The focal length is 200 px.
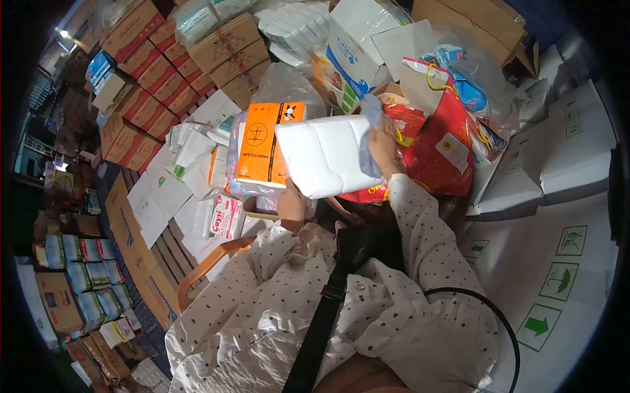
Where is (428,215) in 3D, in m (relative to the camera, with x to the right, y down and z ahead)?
(0.208, 0.039, 0.336)

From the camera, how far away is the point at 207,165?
50.00 inches

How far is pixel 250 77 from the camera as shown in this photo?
4.192 feet

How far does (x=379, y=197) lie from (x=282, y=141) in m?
0.313

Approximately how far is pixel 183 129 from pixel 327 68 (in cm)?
122.6

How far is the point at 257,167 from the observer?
0.655m

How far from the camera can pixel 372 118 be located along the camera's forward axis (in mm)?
499

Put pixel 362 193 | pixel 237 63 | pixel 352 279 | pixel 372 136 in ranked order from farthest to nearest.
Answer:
pixel 237 63
pixel 362 193
pixel 372 136
pixel 352 279

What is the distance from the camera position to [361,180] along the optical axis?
1.648 feet

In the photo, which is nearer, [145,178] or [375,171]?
[375,171]

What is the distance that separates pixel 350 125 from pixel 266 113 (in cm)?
31.6

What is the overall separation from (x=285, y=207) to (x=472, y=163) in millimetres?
580

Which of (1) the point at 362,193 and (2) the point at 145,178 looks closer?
(1) the point at 362,193

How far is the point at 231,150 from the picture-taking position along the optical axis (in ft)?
2.716

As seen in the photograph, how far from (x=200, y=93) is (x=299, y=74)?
1.392 metres

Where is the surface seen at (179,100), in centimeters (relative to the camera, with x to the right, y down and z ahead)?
(-131.0, -89.4, 141.1)

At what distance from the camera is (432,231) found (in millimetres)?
311

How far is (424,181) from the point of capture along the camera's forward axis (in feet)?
1.728

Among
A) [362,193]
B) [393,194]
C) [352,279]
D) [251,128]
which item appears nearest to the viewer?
[352,279]

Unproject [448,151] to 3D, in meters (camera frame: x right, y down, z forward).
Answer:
(0.393, -0.130, 0.503)

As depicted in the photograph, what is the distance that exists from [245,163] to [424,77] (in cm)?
67.2

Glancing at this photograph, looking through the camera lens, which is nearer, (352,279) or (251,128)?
(352,279)

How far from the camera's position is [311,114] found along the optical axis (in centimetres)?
67.4
